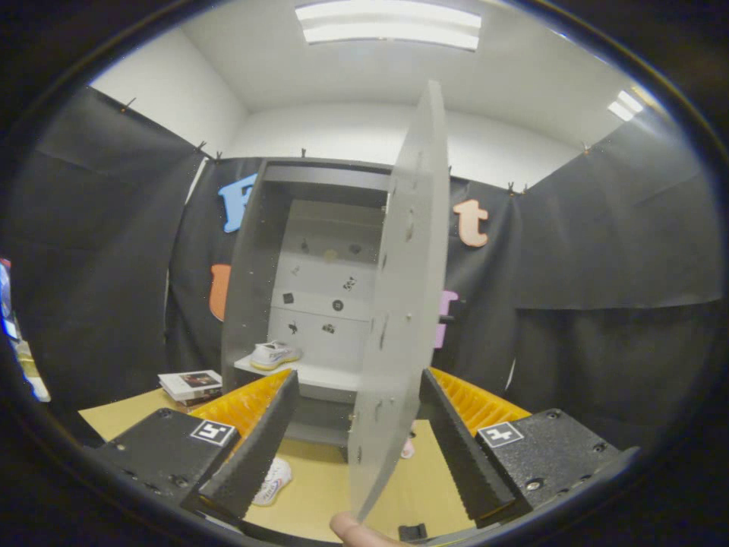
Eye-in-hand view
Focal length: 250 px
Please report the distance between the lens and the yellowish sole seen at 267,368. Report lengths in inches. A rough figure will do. 21 in
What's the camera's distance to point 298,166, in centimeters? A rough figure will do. 62 cm
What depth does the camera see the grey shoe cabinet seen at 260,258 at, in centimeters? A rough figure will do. 67 cm
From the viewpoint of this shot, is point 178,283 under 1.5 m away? yes
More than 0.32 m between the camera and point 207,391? yes
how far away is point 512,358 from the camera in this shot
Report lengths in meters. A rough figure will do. 0.98 m
